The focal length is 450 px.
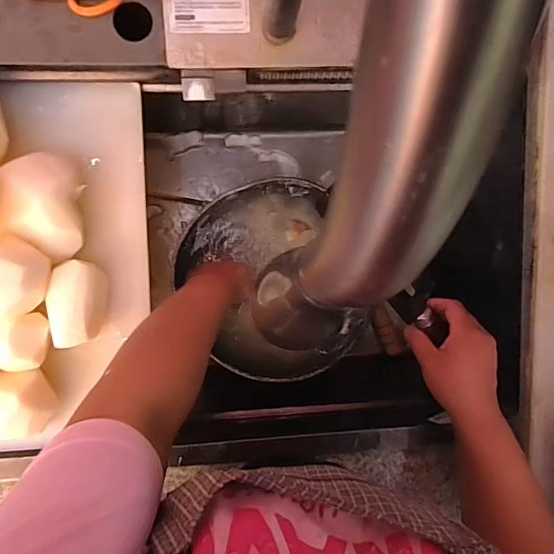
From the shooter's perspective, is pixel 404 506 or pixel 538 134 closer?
pixel 404 506

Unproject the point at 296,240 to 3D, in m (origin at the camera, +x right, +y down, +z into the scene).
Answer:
(0.023, -0.043, 0.528)

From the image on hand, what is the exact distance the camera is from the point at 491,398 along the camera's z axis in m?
0.417

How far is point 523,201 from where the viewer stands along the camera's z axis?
0.470m

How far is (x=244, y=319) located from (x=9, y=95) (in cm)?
32.6

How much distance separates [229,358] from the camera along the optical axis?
523 mm

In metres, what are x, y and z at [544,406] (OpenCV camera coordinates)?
(0.277, 0.134, 0.465)

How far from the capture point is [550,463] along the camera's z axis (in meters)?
0.466

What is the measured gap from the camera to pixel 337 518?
298mm

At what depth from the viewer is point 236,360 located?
1.718 feet

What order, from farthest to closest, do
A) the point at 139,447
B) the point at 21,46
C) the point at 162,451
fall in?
1. the point at 21,46
2. the point at 162,451
3. the point at 139,447

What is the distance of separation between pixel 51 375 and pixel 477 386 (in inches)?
15.88

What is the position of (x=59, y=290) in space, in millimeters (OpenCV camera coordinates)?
(-201, 13, 419)

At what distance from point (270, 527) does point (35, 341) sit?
0.280 m

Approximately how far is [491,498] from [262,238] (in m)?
0.342

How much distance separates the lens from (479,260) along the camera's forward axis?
0.545 m

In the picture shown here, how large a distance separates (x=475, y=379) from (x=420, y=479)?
0.139 metres

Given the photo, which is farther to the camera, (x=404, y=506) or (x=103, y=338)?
(x=103, y=338)

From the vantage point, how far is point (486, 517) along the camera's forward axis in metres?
0.390

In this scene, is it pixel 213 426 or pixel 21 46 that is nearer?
pixel 21 46

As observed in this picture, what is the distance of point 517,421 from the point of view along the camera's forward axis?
1.582 ft

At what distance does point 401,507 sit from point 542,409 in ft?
0.812

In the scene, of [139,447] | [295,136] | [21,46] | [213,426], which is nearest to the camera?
[139,447]
